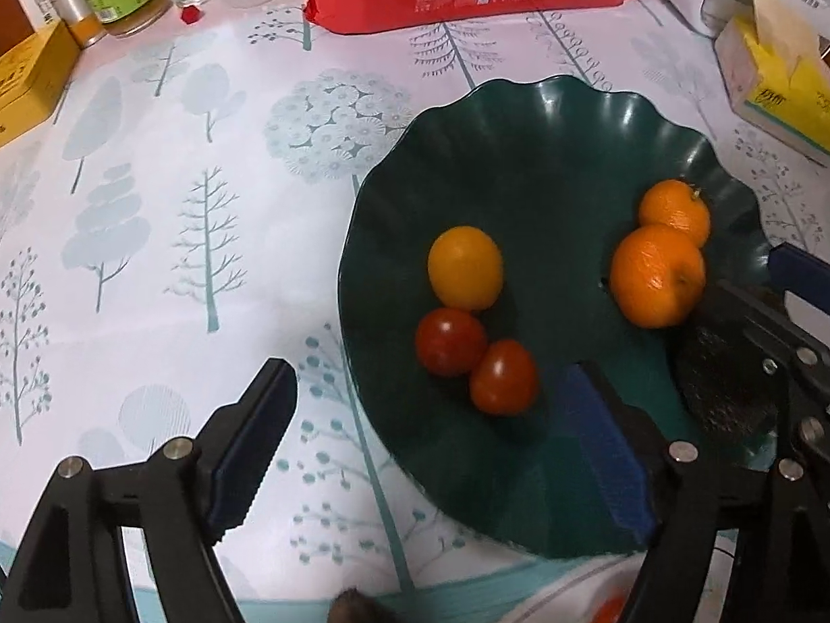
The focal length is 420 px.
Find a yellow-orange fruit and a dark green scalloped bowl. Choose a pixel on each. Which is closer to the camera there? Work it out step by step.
Yellow-orange fruit: pixel (464, 266), depth ~ 16.2 cm
Dark green scalloped bowl: pixel (537, 123), depth ~ 21.5 cm
Comparison: 16.2 < 21.5
Closer: yellow-orange fruit
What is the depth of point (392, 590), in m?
0.14
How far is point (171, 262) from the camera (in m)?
0.19
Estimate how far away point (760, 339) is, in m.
0.10
